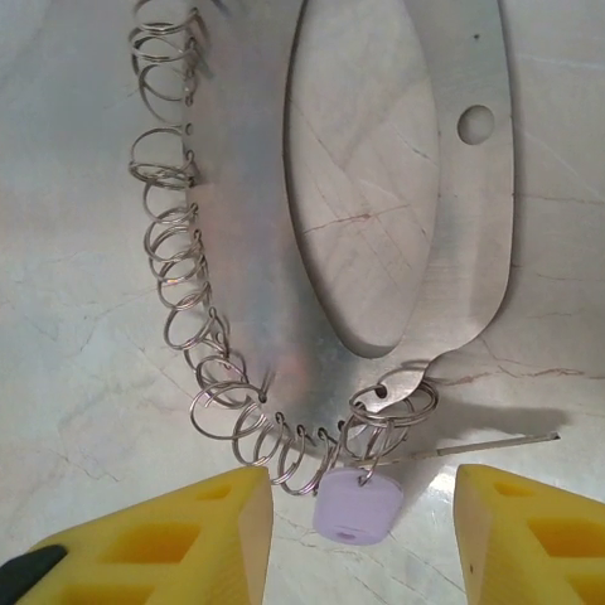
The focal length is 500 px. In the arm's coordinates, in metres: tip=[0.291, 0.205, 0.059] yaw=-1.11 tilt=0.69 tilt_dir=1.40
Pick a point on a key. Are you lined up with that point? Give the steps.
Key: pixel (357, 508)
Where the gripper would land, going straight down: (461, 422)
Offset right in the picture ≈ -0.024 m
Offset up in the picture ≈ -0.024 m
Picture right, in the arm's axes = (cos(yaw), sin(yaw)) = (cos(-1.11), sin(-1.11)) = (0.445, -0.896)
Picture up, in the arm's axes = (-sin(yaw), cos(yaw)) = (0.896, 0.445)
Move = offset right × picture right + offset up × picture up = -0.024 × (0.445, -0.896) + (-0.024) × (0.896, 0.445) = (-0.032, 0.011) m
Target = tip + move = (0.291, 0.205) + (-0.032, 0.011) = (0.259, 0.216) m
Distance to move = √((-0.032)² + 0.011²) = 0.034 m
Lined up (within 0.02 m)? 0.034 ≥ 0.02, so no
